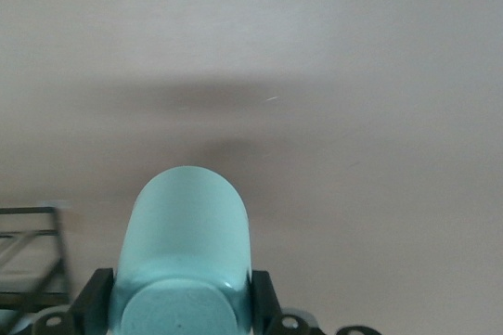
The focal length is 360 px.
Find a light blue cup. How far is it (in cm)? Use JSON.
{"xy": [180, 313], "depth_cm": 13.1}
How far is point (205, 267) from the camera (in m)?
0.130
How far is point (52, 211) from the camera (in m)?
0.391
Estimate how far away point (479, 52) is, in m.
0.337
